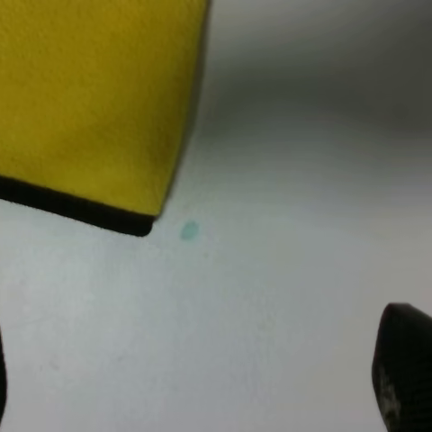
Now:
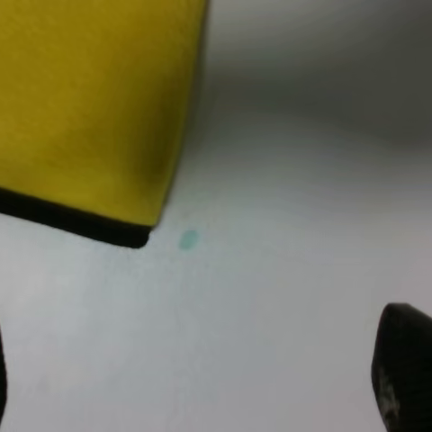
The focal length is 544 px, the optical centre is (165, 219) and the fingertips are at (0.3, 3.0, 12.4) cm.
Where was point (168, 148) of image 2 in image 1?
[171, 143]
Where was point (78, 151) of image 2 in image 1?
[86, 145]
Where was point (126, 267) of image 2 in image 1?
[130, 257]
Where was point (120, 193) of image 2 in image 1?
[125, 184]
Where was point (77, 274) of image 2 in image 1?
[85, 262]
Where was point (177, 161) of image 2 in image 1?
[179, 155]
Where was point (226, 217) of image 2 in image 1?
[225, 210]
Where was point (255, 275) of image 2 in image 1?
[252, 266]
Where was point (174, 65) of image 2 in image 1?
[176, 65]
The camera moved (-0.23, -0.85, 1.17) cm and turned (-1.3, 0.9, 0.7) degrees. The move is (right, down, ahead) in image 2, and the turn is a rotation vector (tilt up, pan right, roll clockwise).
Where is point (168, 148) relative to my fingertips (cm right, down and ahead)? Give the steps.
Match in image 1: (171, 143)
Lens distortion: small
Corrected for the turn = (171, 143) rotated by (1.3, -0.9, -0.7) degrees = (161, 130)
Parallax in y = 130 - 148 = -18 px
Pixels from centre = 130 - 219 = -89 px
Depth = (focal length · move down - pixels from centre · move ahead) / parallax = (544 · (-0.85) - (-89) · 1.17) / (-18) = (-462.4 - (-104.13)) / (-18) = -358.27 / (-18) = 19.9 cm
Right of the camera = (x - centre x) · depth / focal length = (168 - 165) · 19.9 / 544 = 0.1 cm
Down from the camera = (y - centre y) · depth / focal length = (148 - 219) · 19.9 / 544 = -2.6 cm
Offset = (right, down, depth) - fingertips = (0.1, -2.6, 19.9) - (0.3, 3.0, 12.4) = (-0.2, -5.6, 7.5) cm
Would the fingertips close on that exact spot? no
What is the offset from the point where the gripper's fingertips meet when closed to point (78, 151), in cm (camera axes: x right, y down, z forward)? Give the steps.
Match in image 1: (86, 145)
Lens distortion: small
Corrected for the turn = (86, 145) rotated by (1.3, -0.9, -0.7) degrees = (76, 133)
Parallax in y = 133 - 151 = -18 px
Pixels from centre = 133 - 219 = -86 px
Depth = (focal length · move down - pixels from centre · move ahead) / parallax = (544 · (-0.85) - (-86) · 1.17) / (-18) = (-462.4 - (-100.62)) / (-18) = -361.78 / (-18) = 20.1 cm
Right of the camera = (x - centre x) · depth / focal length = (78 - 165) · 20.1 / 544 = -3.2 cm
Down from the camera = (y - centre y) · depth / focal length = (151 - 219) · 20.1 / 544 = -2.5 cm
Offset = (right, down, depth) - fingertips = (-3.2, -2.5, 20.1) - (0.3, 3.0, 12.4) = (-3.5, -5.5, 7.7) cm
Would the fingertips close on that exact spot? no
